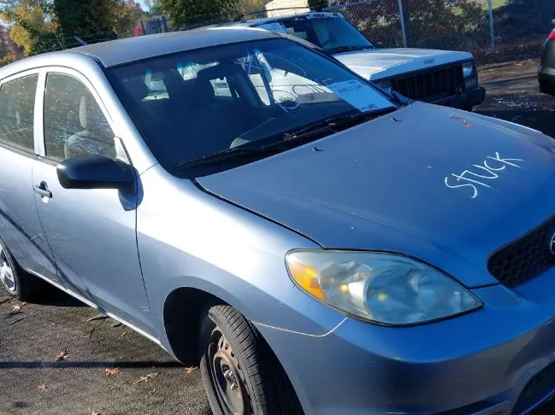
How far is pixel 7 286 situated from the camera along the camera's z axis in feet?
18.0

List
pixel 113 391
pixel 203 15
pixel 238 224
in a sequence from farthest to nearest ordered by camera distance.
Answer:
1. pixel 203 15
2. pixel 113 391
3. pixel 238 224

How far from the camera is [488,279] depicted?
2.34 metres

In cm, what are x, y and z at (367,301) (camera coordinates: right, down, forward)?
(32, 33, 228)

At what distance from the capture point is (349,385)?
88.6 inches

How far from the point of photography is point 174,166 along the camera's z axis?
3.08 m

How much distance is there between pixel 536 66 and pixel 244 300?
12.1m

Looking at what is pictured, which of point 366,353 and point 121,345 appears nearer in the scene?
point 366,353

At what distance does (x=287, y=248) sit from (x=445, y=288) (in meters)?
0.59

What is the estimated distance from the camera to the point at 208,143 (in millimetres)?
3278

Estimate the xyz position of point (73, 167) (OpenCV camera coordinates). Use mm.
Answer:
(-938, -183, 3016)

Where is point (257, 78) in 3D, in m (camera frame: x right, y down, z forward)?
(-0.12, -0.76, 3.85)

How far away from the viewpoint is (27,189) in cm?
405

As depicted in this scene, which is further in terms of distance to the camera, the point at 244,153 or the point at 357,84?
the point at 357,84

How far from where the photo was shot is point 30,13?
37.3m

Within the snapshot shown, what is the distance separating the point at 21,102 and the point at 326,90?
2052 millimetres

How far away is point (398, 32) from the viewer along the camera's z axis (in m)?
16.0

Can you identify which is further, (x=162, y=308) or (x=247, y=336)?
(x=162, y=308)

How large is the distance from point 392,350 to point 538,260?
0.78 meters

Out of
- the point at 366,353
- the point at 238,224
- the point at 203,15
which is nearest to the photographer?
the point at 366,353

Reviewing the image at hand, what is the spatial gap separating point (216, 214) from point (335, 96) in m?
1.44

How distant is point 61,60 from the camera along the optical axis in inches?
153

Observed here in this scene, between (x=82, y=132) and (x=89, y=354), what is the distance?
5.22 feet
